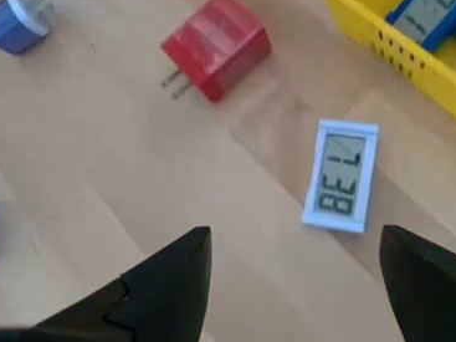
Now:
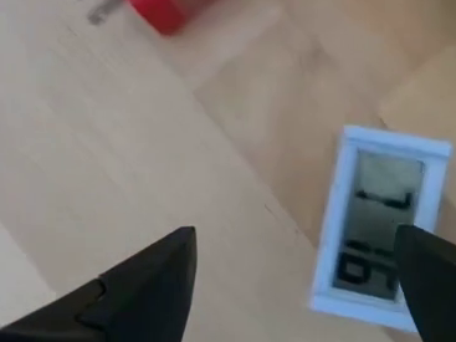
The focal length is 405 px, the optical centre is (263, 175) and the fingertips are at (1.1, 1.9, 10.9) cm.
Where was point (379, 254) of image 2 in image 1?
[342, 191]
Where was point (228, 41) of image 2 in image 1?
[248, 103]
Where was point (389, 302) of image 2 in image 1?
[349, 218]
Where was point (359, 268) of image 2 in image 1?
[331, 200]
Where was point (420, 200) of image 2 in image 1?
[363, 158]
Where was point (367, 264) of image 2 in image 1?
[335, 198]
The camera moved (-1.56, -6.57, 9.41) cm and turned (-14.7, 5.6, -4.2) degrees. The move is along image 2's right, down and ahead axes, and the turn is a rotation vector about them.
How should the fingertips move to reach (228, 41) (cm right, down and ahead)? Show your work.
Same point in image 1: (248, 103)
Lens distortion: small
Without the rotation = (248, 103) rotated by (14.7, -5.6, 4.2) degrees = (215, -16)
Disparity in y = -16 - 41 = -57 px
Pixels from centre = -16 - 175 = -191 px
Depth = (focal length * move down - pixels from centre * move ahead) / disparity = (405 * (-6.57) - (-191) * 9.41) / (-57) = (-2660.85 - (-1797.31)) / (-57) = -863.54 / (-57) = 15.1 cm
Right of the camera = (x - centre x) * depth / focal length = (228 - 263) * 15.1 / 405 = -1.3 cm
Down from the camera = (y - centre y) * depth / focal length = (41 - 175) * 15.1 / 405 = -5.0 cm
Offset = (right, down, depth) - fingertips = (-1.3, -5.0, 15.1) - (1.1, 1.9, 10.9) = (-2.4, -6.9, 4.2) cm
Between the fingers? no
